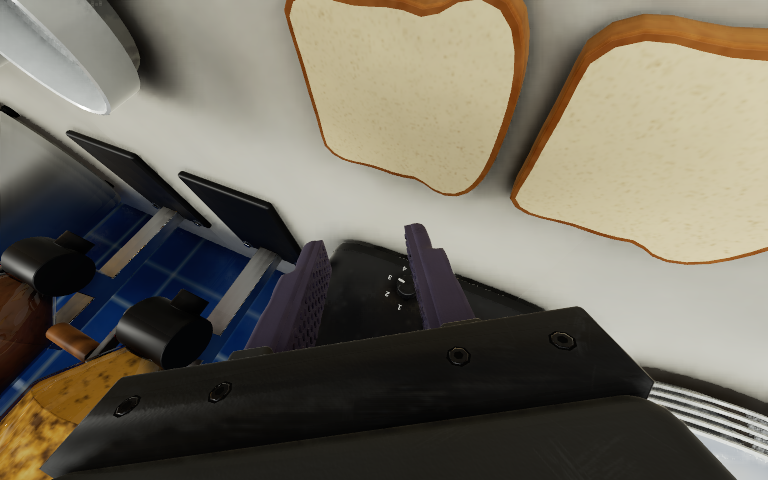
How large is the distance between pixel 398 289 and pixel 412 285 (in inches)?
0.59

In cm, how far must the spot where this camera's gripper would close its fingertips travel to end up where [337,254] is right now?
19.6

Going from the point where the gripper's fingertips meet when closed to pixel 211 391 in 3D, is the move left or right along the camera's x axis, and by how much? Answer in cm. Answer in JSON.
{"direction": "left", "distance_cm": 2.7}

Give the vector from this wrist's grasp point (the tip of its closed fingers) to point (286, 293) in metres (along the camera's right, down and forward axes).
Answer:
(-0.029, 0.016, -0.044)

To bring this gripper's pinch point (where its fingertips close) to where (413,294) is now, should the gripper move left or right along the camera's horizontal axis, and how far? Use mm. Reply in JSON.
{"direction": "right", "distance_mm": 39}

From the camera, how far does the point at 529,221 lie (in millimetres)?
196

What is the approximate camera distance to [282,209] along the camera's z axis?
1.195 ft

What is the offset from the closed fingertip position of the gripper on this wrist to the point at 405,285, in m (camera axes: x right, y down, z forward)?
(0.031, 0.042, 0.136)

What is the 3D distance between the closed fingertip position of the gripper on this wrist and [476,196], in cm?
9.4

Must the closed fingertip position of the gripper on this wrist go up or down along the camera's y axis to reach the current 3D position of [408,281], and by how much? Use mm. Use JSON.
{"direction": "down", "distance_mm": 39}

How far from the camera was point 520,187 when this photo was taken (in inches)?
6.23

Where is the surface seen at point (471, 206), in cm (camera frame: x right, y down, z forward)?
(6.5, -2.5, 20.8)

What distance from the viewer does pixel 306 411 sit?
0.052 meters

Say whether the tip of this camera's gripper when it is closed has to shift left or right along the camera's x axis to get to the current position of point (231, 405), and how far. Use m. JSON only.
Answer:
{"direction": "left", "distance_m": 0.021}

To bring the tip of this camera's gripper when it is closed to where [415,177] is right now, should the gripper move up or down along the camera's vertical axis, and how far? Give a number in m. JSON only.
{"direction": "up", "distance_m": 0.046}

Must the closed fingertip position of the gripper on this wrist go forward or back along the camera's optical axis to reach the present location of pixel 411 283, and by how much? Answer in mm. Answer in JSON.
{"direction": "forward", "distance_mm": 136}

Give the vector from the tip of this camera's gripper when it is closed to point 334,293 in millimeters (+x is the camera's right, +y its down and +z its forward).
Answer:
(-45, 54, 154)

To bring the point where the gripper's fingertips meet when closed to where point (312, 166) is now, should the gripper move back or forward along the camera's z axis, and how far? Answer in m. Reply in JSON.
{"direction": "forward", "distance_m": 0.100}

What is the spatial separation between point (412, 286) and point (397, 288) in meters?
0.016

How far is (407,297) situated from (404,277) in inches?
0.81
